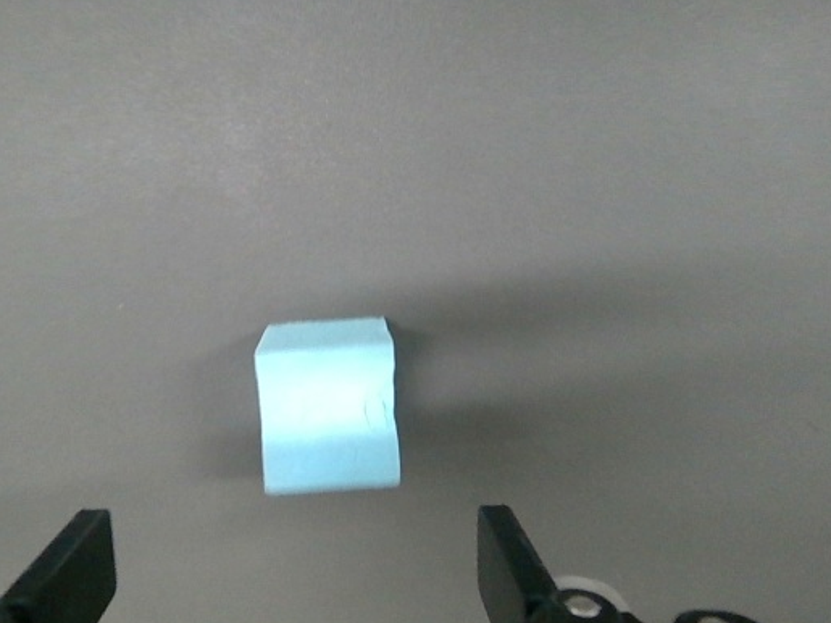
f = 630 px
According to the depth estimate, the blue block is twenty-five centimetres from the camera.
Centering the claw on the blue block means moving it zero centimetres right and three centimetres up.
